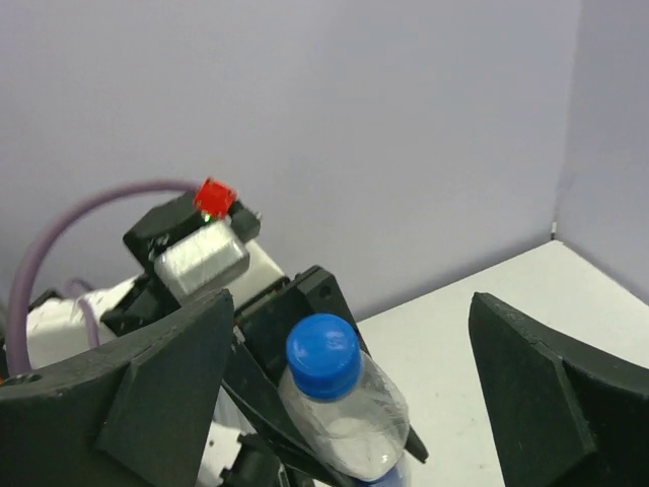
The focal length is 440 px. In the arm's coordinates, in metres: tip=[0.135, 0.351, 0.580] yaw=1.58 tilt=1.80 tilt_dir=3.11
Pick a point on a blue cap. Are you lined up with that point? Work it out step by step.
Blue cap: at (321, 347)
Going straight down, the gripper lands at: (386, 460)
Gap right in the picture ~ -0.017 m
Gap up in the picture ~ 0.008 m
Picture right, in the arm's axes = (cos(yaw), sin(yaw)) = (cos(1.58), sin(1.58)) = (-0.009, 1.000)
Picture up, in the arm's axes = (-sin(yaw), cos(yaw)) = (-1.000, -0.009)
Move = gap right * picture right + gap up * picture up = -0.017 * (-0.009, 1.000) + 0.008 * (-1.000, -0.009) = (-0.008, -0.017) m
New position = tip + move = (0.135, 0.351) + (-0.008, -0.017) = (0.127, 0.334) m
Distance to move = sqrt((-0.008)**2 + (-0.017)**2) = 0.019 m
Lined up (within 0.02 m)? 0.019 < 0.02, so yes
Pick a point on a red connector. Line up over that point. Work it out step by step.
Red connector: at (217, 195)
Going straight down, the gripper lands at: (386, 460)
Gap right in the picture ~ -0.073 m
Gap up in the picture ~ 0.096 m
Picture right, in the arm's axes = (cos(yaw), sin(yaw)) = (cos(1.58), sin(1.58)) = (-0.009, 1.000)
Picture up, in the arm's axes = (-sin(yaw), cos(yaw)) = (-1.000, -0.009)
Move = gap right * picture right + gap up * picture up = -0.073 * (-0.009, 1.000) + 0.096 * (-1.000, -0.009) = (-0.095, -0.074) m
New position = tip + move = (0.135, 0.351) + (-0.095, -0.074) = (0.040, 0.277) m
Distance to move = sqrt((-0.095)**2 + (-0.074)**2) = 0.120 m
Lined up already (within 0.02 m)? 0.120 >= 0.02, so no
